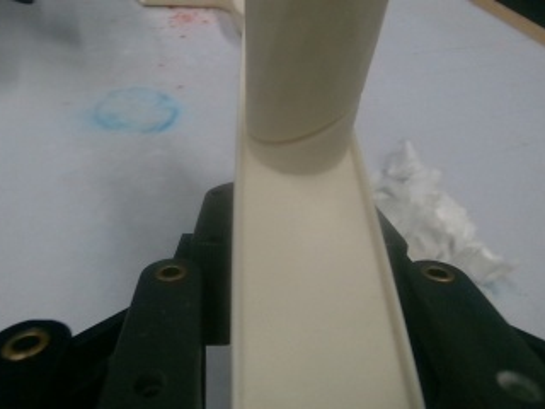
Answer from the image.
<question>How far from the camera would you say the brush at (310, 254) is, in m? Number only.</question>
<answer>0.078</answer>
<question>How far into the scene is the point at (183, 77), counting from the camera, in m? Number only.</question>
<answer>0.249</answer>
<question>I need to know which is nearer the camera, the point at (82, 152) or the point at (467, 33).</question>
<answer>point at (82, 152)</answer>
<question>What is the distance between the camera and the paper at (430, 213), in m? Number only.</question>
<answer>0.201</answer>
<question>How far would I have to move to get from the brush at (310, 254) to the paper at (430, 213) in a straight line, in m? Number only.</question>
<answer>0.145</answer>
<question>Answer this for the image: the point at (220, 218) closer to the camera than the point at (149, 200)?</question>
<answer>yes</answer>
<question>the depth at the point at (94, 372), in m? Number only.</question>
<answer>0.064</answer>
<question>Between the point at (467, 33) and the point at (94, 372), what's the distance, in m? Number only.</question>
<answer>0.422</answer>
